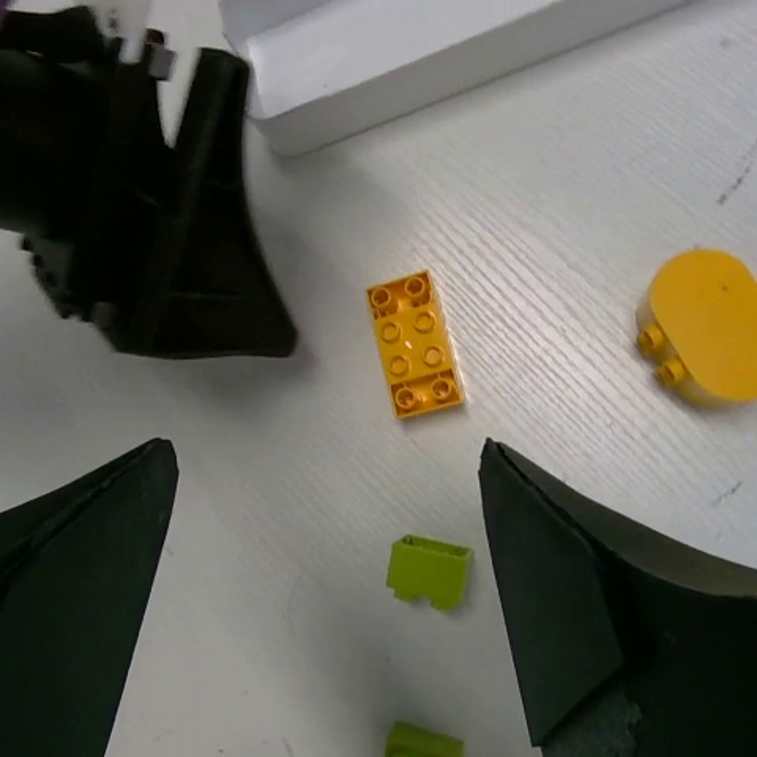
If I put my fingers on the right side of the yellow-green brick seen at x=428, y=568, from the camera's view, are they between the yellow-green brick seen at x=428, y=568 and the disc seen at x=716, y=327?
Yes.
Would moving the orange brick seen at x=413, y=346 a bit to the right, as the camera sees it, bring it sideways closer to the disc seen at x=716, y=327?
Yes.
